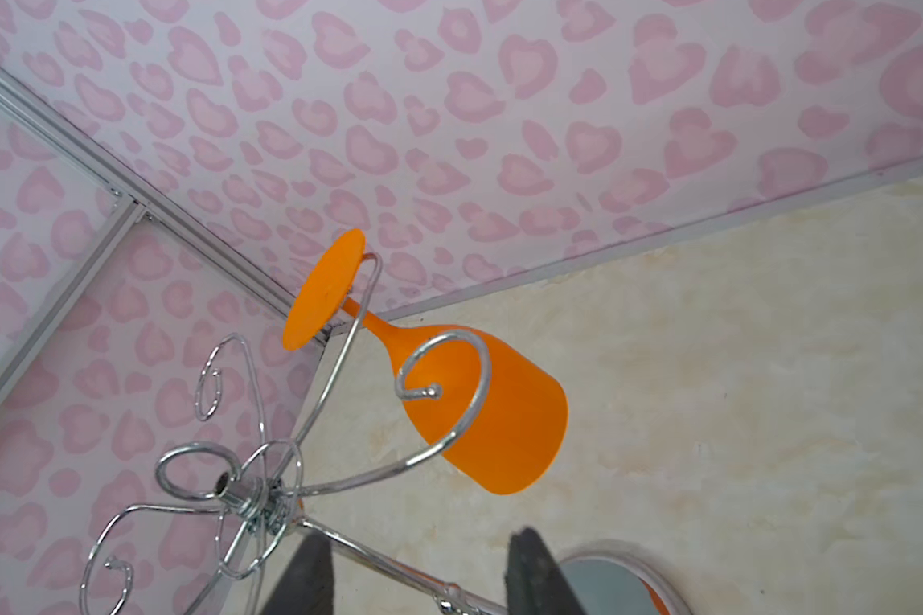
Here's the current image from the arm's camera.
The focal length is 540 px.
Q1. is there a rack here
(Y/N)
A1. Y

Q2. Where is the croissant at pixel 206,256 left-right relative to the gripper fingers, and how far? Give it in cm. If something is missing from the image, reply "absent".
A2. absent

